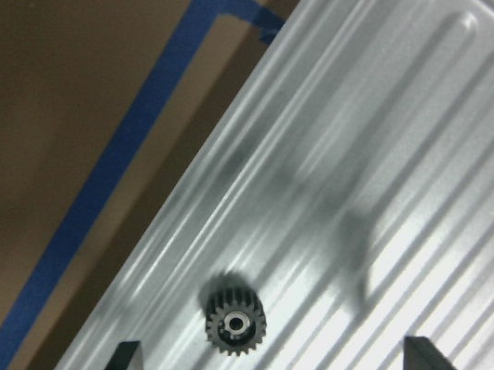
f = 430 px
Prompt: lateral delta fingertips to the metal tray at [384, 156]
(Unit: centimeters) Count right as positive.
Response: 4.0

